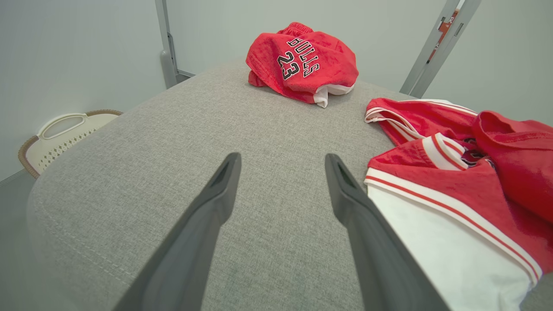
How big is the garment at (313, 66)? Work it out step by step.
Physical span ≈ 16.9 cm
Edges: (251, 45), (355, 81)
Span in pixels = √((355 - 251)² + (81 - 45)²) = 110 px
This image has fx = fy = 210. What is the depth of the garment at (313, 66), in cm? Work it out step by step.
Depth = focal length · physical span / span in pixels = 210 · 16.9 / 110 = 32.3 cm
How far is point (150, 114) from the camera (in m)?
0.277
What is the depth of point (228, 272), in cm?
16.1
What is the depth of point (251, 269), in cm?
16.3
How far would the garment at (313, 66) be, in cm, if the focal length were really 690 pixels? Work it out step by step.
Depth = focal length · physical span / span in pixels = 690 · 16.9 / 110 = 106.0 cm
